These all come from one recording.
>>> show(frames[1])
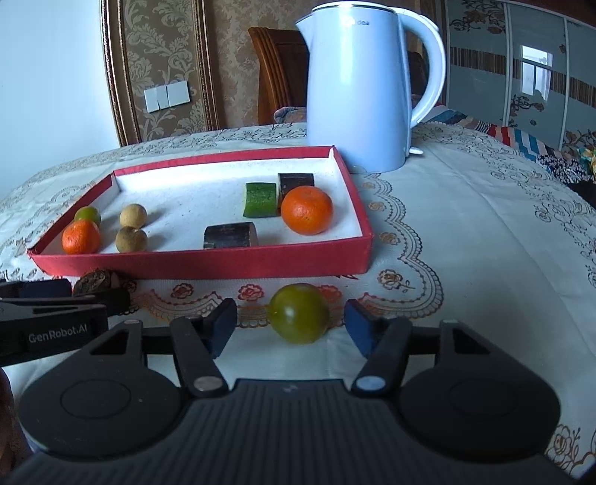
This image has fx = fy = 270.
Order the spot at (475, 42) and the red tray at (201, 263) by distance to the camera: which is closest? The red tray at (201, 263), by the look of it.
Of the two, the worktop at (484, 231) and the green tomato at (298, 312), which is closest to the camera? It's the green tomato.
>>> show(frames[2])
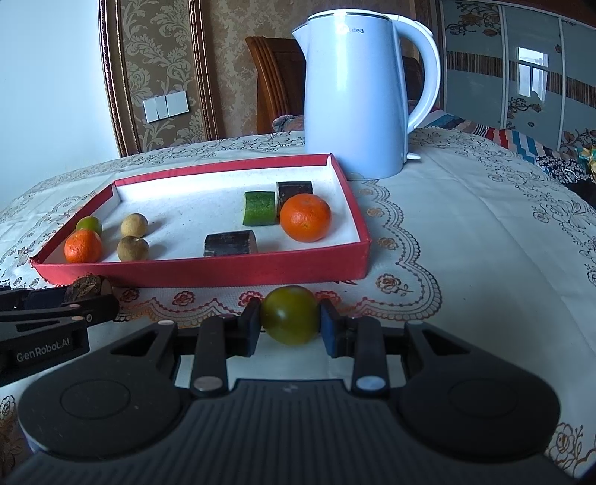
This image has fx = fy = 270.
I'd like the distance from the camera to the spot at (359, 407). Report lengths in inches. Depth: 1.9 in.
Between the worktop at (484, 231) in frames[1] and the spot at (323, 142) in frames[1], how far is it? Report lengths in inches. Just about 9.0 in.
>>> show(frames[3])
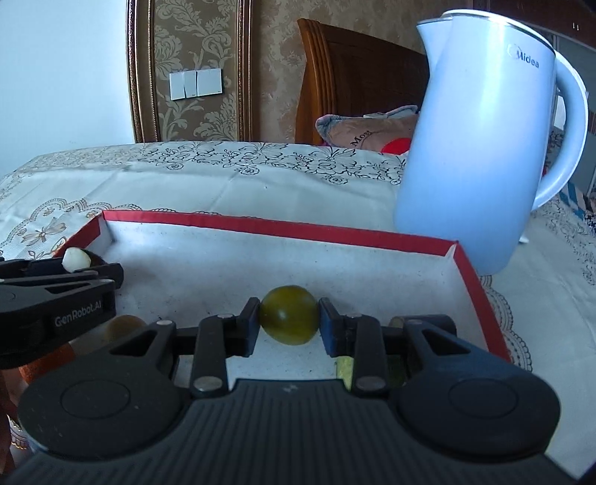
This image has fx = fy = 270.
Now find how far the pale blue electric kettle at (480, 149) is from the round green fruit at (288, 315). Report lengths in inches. approx 7.6 in
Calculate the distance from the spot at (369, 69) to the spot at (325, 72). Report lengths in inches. I'd say 10.9 in.
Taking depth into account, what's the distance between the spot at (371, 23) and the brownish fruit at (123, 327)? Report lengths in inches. Around 59.5 in, point to point.
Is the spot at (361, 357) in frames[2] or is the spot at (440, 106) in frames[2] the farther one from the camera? I'd go with the spot at (440, 106) in frames[2].
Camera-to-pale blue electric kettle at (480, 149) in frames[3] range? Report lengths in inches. I'd say 6.9 in.
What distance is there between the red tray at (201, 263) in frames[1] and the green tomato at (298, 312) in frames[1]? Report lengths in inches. Somewhere around 3.2 in.
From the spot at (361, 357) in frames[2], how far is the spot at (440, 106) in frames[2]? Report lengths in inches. Around 141.6 in.
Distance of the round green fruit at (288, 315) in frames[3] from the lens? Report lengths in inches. It's roughly 4.9 in from the lens.
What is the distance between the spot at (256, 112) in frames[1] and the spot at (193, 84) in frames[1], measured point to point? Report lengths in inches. That's roughly 14.3 in.
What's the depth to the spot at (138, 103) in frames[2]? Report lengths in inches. The depth is 32.0 in.
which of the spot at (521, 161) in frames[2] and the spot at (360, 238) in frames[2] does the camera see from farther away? Farther: the spot at (521, 161) in frames[2]
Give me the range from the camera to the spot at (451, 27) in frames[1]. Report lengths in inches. About 86.6 in from the camera.
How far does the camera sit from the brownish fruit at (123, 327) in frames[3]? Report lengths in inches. That's 5.2 in.
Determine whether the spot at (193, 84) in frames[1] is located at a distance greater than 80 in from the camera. nope
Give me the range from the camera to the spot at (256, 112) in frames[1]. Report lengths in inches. It's about 47.5 in away.
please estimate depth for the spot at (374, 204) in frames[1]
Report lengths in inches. Roughly 10.7 in.
